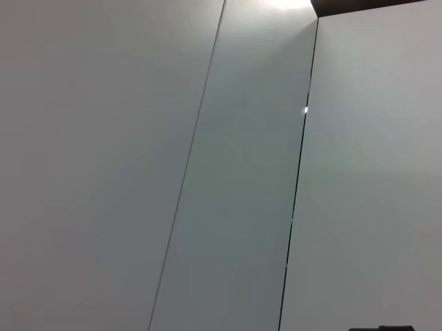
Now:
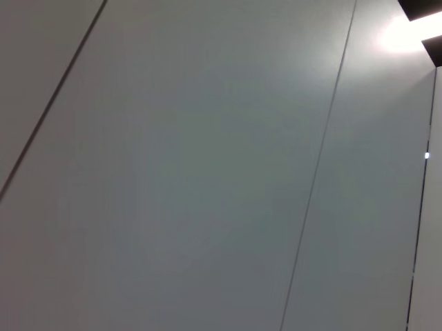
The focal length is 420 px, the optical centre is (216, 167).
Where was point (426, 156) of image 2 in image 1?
[305, 111]
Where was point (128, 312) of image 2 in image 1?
out of view
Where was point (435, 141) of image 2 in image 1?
[314, 93]
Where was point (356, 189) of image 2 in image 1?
[239, 141]
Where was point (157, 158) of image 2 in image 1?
out of view
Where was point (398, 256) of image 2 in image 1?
[278, 208]
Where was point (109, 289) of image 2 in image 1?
out of view
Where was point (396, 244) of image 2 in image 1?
[276, 196]
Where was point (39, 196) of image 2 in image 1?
out of view
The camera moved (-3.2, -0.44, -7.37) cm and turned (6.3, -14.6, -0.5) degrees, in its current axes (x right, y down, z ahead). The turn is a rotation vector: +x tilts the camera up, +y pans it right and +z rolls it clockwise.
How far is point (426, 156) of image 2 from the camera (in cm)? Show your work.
In image 1: (305, 111)
Lens distortion: small
With the camera's turn undone = (305, 111) rotated by (-6.3, 14.6, 0.5) degrees = (425, 156)
Disparity in x = 425 - 426 = -1 px, too small to triangulate
Depth ~ 100.3 cm
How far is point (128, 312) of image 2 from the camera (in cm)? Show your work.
In image 1: out of view, so can't triangulate
Depth ~ 41.6 cm
